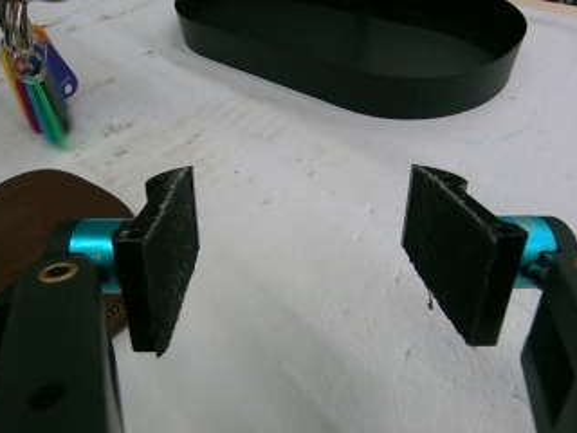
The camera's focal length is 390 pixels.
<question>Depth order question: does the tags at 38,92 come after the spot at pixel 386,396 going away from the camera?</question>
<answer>yes</answer>
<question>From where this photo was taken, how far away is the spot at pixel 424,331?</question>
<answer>about 15.9 cm</answer>
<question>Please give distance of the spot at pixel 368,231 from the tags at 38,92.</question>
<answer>about 22.5 cm</answer>
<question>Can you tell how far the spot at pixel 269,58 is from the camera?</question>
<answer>about 28.2 cm</answer>
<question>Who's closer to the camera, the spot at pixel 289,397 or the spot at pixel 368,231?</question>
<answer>the spot at pixel 289,397</answer>
